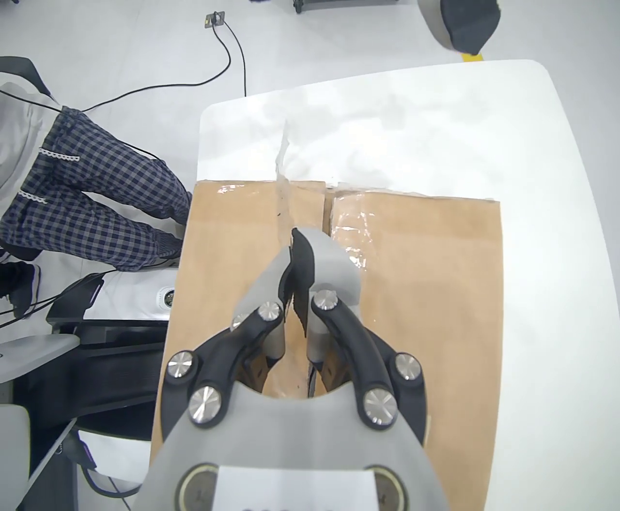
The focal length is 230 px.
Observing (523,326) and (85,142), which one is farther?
(85,142)

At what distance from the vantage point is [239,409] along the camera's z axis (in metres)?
0.057

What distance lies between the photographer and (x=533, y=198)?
0.299 m

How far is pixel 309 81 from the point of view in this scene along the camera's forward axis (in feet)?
3.559

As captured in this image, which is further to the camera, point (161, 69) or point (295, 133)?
point (161, 69)

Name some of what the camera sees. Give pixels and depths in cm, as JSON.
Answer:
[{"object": "box", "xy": [416, 271], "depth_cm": 15.2}]

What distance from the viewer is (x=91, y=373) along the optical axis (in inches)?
22.08

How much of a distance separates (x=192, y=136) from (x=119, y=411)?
1111mm

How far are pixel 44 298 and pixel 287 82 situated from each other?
1.592m

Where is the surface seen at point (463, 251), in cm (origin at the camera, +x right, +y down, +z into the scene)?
(11.3, 0.5, 15.4)

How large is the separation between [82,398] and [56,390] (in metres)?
0.074

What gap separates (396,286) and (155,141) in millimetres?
1365

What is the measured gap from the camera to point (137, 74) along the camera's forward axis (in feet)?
4.056

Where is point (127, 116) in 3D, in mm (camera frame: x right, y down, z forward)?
(-916, -684, 1185)

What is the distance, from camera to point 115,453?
1.838ft

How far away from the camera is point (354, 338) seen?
7.1 cm

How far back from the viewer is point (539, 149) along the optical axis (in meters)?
0.309

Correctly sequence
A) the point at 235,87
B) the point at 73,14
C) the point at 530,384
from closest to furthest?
the point at 530,384 < the point at 235,87 < the point at 73,14
